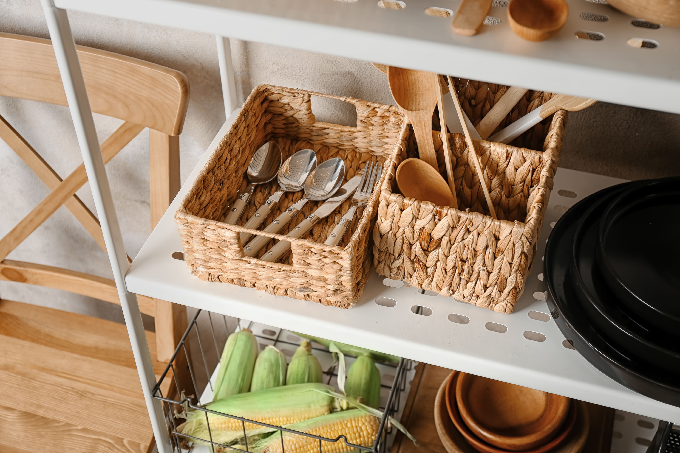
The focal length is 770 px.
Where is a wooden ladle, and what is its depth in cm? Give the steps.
Position in the image: (417, 105)
Edges: (406, 70), (438, 172)
Size in the image = √((438 - 406)² + (172 - 70)²) = 107 px
True size ≈ 11.4 cm
Depth = focal length · true size / size in the image = 770 · 11.4 / 107 = 82.0 cm
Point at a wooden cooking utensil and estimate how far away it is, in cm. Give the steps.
Position in the image: (472, 147)
Edges: (447, 75), (495, 218)
Size in the image = √((495 - 447)² + (218 - 75)²) = 151 px
True size ≈ 15.9 cm
Depth = focal length · true size / size in the image = 770 · 15.9 / 151 = 81.1 cm
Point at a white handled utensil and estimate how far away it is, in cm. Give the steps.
Position in the image: (541, 116)
Edges: (488, 139), (594, 100)
Size in the image = √((594 - 488)² + (139 - 100)²) = 113 px
True size ≈ 12.3 cm
Depth = focal length · true size / size in the image = 770 · 12.3 / 113 = 83.8 cm
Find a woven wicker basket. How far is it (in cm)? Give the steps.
Position in the image: (469, 230)
Edges: (424, 287), (549, 94)
Size in the image = √((549 - 424)² + (287 - 94)²) = 230 px
True size ≈ 24.5 cm
Depth = focal length · true size / size in the image = 770 · 24.5 / 230 = 82.0 cm
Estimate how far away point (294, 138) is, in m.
1.027
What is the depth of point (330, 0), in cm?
65.5
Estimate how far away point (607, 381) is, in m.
0.768
